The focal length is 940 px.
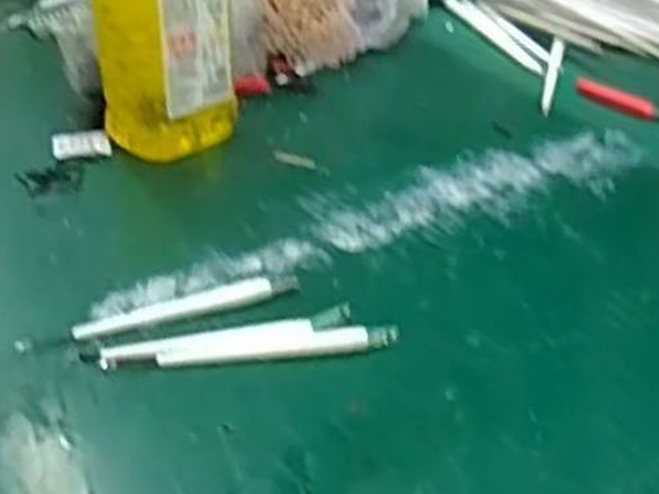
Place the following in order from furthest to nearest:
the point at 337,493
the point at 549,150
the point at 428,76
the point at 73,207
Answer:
1. the point at 428,76
2. the point at 549,150
3. the point at 73,207
4. the point at 337,493

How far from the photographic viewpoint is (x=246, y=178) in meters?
0.689

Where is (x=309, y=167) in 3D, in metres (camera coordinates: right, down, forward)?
(-0.015, -0.058, 0.696)

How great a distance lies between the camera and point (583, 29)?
0.913m

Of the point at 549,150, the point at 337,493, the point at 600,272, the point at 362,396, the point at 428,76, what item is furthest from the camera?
the point at 428,76

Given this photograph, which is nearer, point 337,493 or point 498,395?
point 337,493

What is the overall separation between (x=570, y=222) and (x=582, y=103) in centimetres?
19.7

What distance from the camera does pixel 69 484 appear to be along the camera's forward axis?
0.430 m

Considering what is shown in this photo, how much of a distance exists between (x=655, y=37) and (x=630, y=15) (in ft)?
0.119

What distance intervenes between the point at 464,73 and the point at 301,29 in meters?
0.152

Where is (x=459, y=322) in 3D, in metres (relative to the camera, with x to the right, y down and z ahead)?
(0.075, 0.044, 0.541)

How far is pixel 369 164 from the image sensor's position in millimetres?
697

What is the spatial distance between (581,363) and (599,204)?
18.1cm

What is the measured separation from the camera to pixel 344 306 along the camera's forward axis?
0.537m

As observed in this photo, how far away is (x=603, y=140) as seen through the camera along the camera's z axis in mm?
740

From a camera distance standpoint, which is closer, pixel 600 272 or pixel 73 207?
pixel 600 272

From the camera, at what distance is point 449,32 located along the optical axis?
0.919 m

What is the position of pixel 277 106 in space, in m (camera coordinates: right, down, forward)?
(-0.042, -0.114, 0.779)

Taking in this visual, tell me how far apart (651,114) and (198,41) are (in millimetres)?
378

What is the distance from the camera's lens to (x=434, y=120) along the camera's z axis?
764 millimetres

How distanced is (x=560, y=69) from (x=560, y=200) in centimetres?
23.0

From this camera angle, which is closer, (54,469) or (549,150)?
(54,469)

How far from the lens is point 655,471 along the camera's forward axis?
44.7 cm
